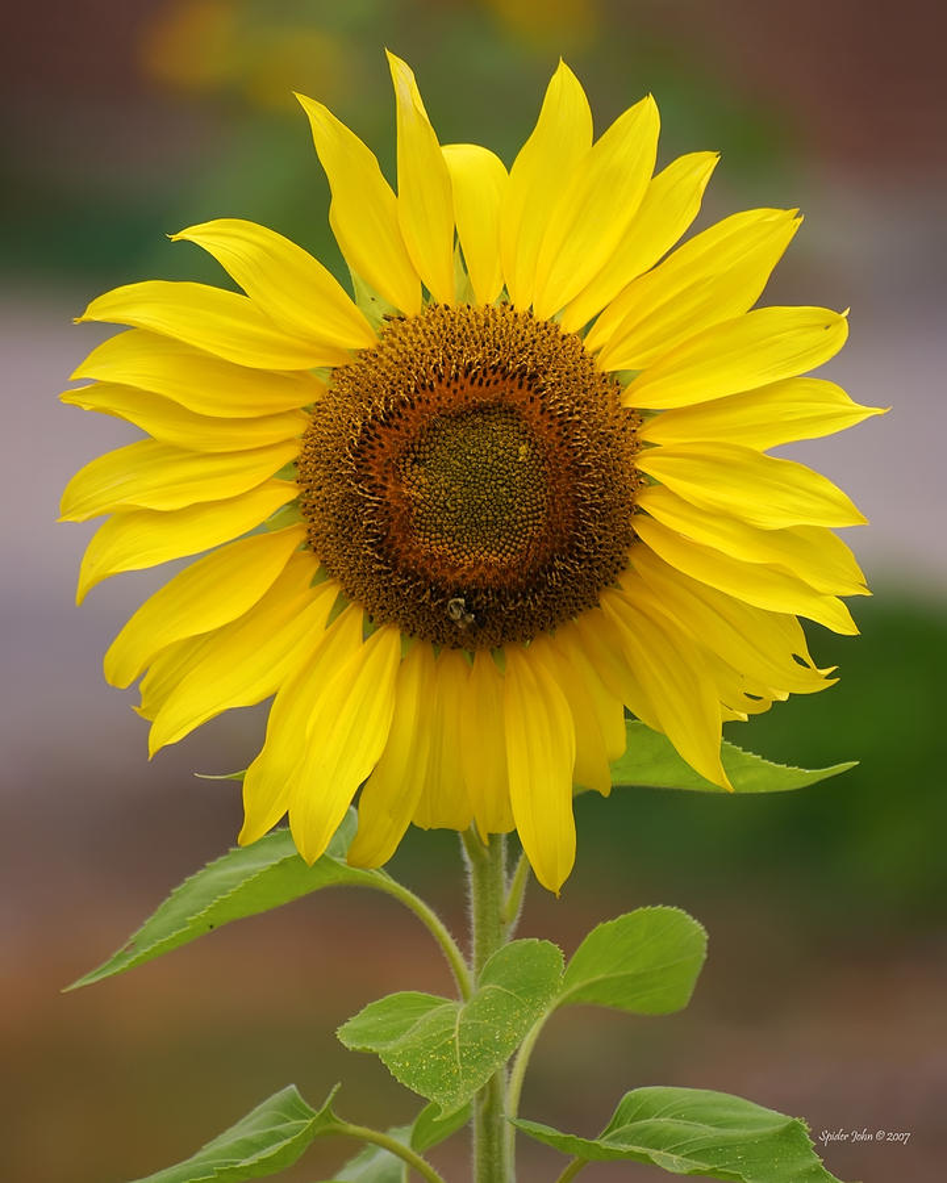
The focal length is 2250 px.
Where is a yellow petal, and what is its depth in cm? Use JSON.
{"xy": [212, 325], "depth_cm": 47.0}
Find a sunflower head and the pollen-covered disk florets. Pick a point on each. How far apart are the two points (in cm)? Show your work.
Sunflower head: pixel (471, 483), depth ≈ 47.2 cm
Pollen-covered disk florets: pixel (472, 477), depth ≈ 47.2 cm
Gap in the image plane ≈ 0.1 cm
Depth gap = 47.2 - 47.2 = 0.0 cm
Total distance = √(gap in the image plane² + depth gap²) = √(0.1² + 0.0²) = 0.1 cm
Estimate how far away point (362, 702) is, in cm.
47.3
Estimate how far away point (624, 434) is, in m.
0.472
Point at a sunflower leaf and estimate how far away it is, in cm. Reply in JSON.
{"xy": [236, 895], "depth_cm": 48.7}
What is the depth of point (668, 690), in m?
0.474
